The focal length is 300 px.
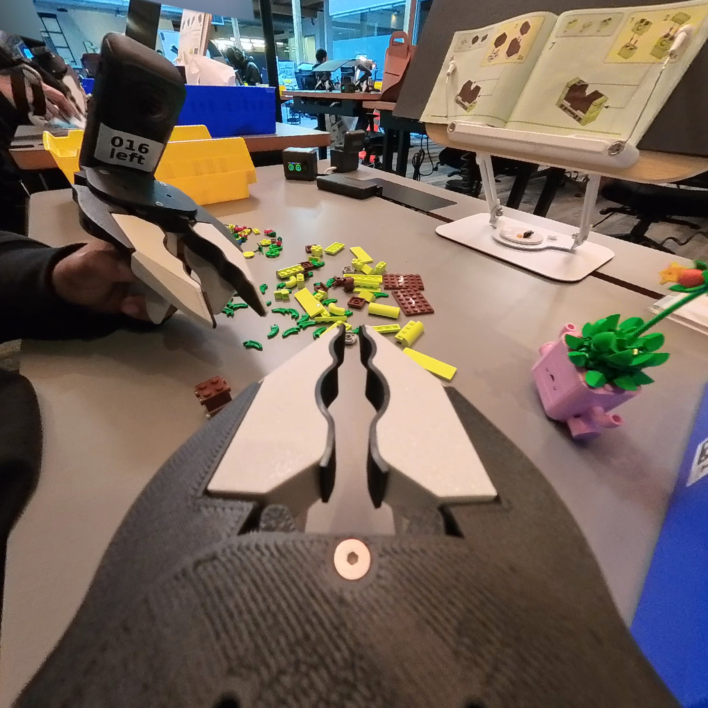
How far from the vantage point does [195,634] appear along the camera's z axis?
0.042 metres

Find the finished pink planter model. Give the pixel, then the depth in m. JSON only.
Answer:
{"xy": [574, 387], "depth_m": 0.189}

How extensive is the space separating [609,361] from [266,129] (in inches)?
40.95

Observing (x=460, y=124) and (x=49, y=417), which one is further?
(x=460, y=124)

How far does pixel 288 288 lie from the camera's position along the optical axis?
34.9cm

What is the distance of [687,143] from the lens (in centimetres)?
25.2

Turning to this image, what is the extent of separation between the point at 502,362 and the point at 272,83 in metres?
1.820

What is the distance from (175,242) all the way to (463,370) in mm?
265

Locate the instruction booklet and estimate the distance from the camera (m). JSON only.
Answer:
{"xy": [544, 65], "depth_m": 0.319}

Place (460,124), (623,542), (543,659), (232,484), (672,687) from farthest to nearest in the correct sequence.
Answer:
(460,124) → (623,542) → (672,687) → (232,484) → (543,659)

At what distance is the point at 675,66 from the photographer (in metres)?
0.254

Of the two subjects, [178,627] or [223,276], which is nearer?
[178,627]

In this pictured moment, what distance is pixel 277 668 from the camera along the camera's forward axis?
0.039 metres

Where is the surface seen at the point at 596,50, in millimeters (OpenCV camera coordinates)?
(236, -295, 289)

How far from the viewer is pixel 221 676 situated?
0.038 m

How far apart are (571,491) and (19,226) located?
42.31 inches

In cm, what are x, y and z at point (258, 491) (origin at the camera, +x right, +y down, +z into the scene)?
(-2.1, 3.0, 6.4)

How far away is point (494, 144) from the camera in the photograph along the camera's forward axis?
0.356 metres

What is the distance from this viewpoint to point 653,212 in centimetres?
152.8
